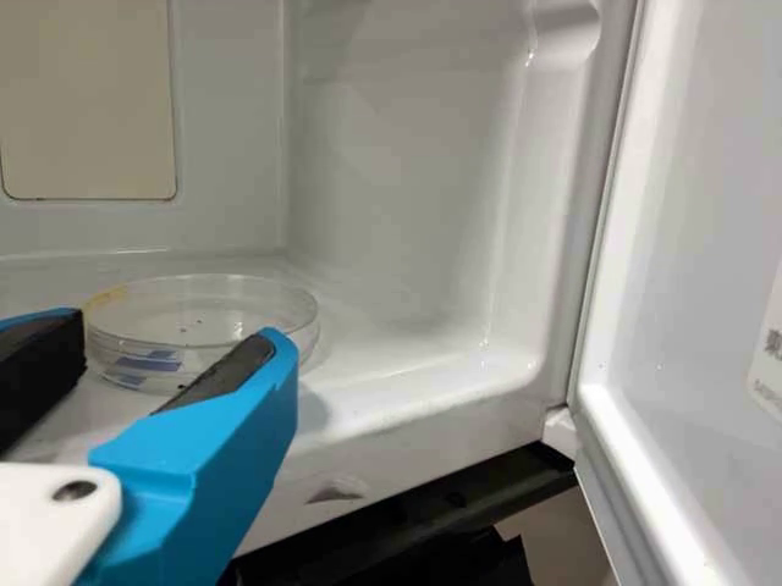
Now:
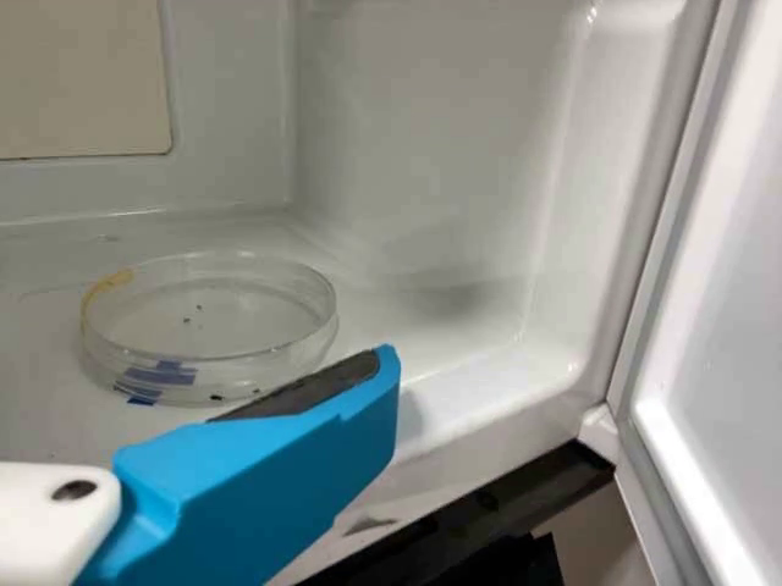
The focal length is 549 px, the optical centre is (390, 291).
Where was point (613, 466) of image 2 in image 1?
[573, 462]
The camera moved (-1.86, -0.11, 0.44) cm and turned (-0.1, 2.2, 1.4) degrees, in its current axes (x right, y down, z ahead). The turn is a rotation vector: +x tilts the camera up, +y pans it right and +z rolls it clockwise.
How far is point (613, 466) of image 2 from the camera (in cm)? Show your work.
Same point in image 1: (573, 462)
Lens distortion: small
Without the rotation = (573, 462) rotated by (0.1, -2.2, -1.4) degrees = (554, 455)
Disparity in x = 554 - 613 = -59 px
Pixels from centre = 554 - 390 = 164 px
Depth = (focal length × move right - pixels from centre × move ahead) / disparity = (549 × (-1.86) - 164 × 0.44) / (-59) = (-1021.14 - 72.16) / (-59) = -1093.3 / (-59) = 18.5 cm
